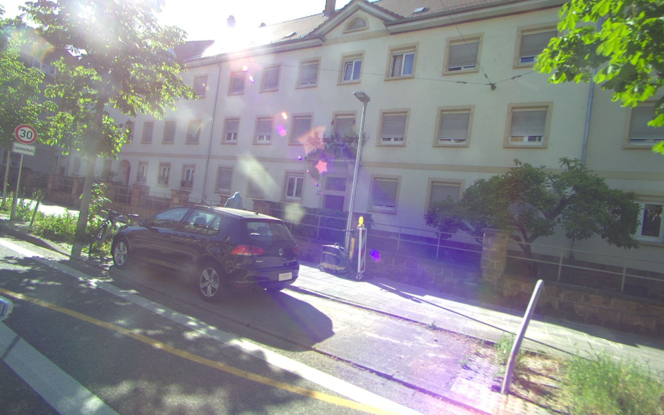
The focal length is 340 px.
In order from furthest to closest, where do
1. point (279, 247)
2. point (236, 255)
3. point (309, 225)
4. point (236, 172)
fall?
1. point (236, 172)
2. point (309, 225)
3. point (279, 247)
4. point (236, 255)

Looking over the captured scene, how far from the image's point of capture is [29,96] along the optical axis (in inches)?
497

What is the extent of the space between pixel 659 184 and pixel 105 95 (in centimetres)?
1705

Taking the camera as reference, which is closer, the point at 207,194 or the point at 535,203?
the point at 535,203

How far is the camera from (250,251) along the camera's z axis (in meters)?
5.36

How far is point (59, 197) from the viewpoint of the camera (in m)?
19.3

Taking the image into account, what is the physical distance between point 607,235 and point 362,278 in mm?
7703

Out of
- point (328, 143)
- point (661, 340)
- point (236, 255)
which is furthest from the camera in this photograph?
point (328, 143)

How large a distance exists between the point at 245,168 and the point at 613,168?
1716 cm

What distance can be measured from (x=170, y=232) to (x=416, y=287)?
18.5 ft

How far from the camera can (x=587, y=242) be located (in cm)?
1176

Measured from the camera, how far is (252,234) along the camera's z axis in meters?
5.51

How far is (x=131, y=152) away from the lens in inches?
1056

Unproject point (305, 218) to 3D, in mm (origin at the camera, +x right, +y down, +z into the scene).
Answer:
(-905, 36, 11156)

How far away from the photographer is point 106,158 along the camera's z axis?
10.1 meters

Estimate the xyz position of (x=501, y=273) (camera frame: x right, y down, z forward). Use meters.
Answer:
(3.76, 1.22, 7.65)

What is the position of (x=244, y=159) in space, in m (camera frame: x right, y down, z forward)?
(-5.32, -3.32, 20.43)

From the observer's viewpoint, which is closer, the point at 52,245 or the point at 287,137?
the point at 52,245

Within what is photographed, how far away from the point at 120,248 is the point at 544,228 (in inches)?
393

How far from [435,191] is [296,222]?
21.8ft

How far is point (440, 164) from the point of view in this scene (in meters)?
14.5

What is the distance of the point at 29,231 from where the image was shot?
898 centimetres

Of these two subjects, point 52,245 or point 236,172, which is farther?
point 236,172
